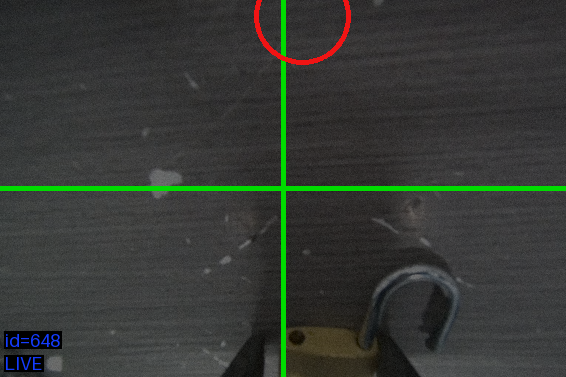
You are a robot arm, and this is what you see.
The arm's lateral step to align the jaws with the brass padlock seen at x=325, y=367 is 0.4 centimeters to the right.
